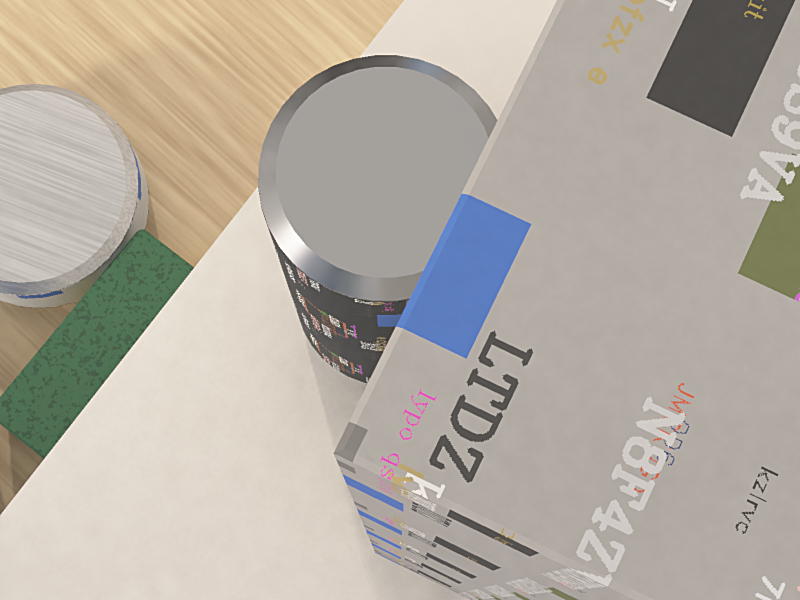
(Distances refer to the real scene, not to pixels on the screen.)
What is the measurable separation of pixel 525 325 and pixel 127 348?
463mm

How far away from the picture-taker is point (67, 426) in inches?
23.57

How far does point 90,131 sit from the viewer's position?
615 millimetres

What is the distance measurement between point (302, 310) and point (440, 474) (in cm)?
23.6

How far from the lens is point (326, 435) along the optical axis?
0.45 m

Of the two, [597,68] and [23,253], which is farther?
[23,253]

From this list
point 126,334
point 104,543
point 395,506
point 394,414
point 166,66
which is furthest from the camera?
point 166,66

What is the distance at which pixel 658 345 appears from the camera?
0.16 meters

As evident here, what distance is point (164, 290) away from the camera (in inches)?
23.97

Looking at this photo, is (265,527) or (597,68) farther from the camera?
(265,527)

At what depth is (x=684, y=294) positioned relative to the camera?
0.16 meters

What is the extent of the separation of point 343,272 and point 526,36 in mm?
174

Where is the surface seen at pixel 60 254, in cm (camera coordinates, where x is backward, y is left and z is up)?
(-60.6, 13.0, 1.7)

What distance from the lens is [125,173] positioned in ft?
2.01

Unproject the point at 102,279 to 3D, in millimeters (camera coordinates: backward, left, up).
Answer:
(-610, 115, 8)

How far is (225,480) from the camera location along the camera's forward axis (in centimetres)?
44.5
